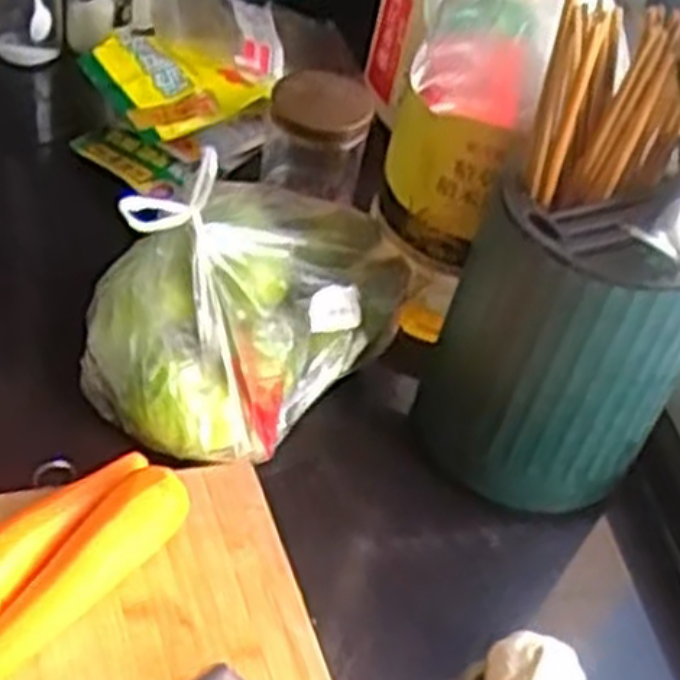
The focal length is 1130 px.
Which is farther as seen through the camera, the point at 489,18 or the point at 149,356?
the point at 489,18

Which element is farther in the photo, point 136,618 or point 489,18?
point 489,18

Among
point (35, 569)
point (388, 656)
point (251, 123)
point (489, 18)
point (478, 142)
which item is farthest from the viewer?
point (251, 123)

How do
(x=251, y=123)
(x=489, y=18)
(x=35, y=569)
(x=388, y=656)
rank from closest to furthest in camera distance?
(x=35, y=569) → (x=388, y=656) → (x=489, y=18) → (x=251, y=123)

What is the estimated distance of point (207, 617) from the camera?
25.75 inches

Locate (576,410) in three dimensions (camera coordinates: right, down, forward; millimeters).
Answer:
(142, 44, 706)

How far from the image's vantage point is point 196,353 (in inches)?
28.67

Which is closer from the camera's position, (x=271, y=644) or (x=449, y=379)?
(x=271, y=644)

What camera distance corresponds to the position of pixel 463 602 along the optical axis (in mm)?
737

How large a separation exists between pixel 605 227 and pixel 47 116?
0.576 meters

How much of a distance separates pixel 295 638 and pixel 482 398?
203 millimetres

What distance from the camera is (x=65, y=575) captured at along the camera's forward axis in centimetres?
61.7

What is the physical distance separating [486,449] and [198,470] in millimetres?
191

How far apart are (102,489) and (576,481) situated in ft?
1.012

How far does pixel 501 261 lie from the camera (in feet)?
2.275

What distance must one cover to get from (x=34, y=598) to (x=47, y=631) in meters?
0.021

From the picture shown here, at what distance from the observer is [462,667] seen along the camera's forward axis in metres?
0.711

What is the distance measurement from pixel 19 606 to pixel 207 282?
0.236 meters

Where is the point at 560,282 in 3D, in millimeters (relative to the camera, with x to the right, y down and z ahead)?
(123, -31, 657)

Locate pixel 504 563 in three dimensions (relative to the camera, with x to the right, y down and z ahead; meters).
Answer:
(0.109, 0.150, 0.764)

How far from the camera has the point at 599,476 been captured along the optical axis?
2.487 ft

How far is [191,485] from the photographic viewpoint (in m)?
0.722

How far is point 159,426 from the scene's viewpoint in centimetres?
71.4
